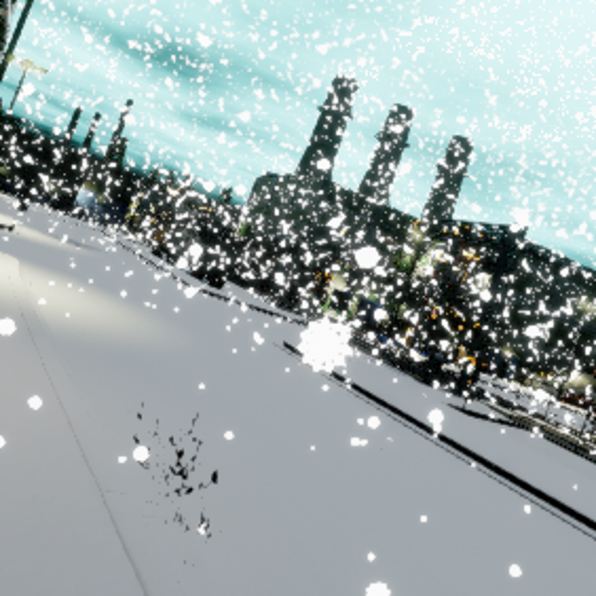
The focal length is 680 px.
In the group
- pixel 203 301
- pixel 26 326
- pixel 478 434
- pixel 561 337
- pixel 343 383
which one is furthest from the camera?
pixel 561 337

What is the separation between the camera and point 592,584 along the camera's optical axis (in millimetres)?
11519

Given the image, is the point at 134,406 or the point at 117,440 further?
the point at 134,406

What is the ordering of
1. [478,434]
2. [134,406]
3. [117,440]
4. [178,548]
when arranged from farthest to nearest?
[478,434] > [134,406] > [117,440] > [178,548]

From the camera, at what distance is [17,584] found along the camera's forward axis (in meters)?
5.38

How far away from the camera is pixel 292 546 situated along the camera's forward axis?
28.5 ft

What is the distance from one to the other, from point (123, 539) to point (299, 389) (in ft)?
45.6

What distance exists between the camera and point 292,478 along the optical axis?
11.4 meters

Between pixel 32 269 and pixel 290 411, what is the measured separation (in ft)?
47.4

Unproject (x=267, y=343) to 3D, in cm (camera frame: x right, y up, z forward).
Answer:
(-126, -182, 2966)

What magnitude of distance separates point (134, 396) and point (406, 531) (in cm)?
555

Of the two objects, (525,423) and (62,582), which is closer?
(62,582)

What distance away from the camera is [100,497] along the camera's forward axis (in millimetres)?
7414

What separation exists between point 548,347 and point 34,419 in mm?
74082

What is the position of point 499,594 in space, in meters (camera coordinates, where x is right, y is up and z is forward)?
(2.75, -3.95, 9.53)

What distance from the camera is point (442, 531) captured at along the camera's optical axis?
37.6 feet

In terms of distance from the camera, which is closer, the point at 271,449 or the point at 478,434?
the point at 271,449

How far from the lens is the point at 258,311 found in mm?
46498

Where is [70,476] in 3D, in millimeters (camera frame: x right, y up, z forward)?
(-2448, -1891, 7688)

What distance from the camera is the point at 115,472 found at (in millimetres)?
8179

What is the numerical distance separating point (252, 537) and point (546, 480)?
12218mm

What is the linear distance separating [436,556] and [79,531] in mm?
5630

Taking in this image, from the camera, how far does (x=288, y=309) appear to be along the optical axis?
57.2 meters
